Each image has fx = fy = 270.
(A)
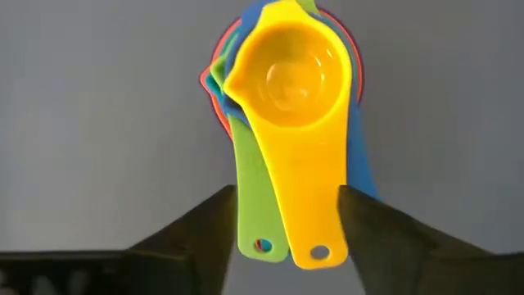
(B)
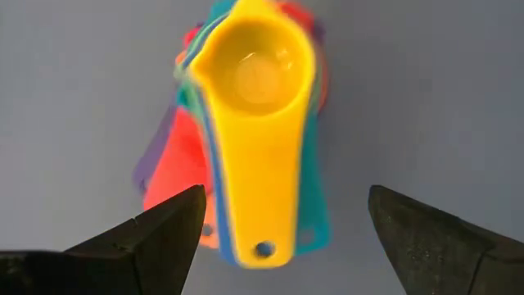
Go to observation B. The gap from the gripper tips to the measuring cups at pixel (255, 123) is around 3.3 cm.
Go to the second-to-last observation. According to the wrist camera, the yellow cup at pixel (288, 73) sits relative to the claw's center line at 4.6 cm up.
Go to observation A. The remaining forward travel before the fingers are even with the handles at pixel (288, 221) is 1.0 cm.
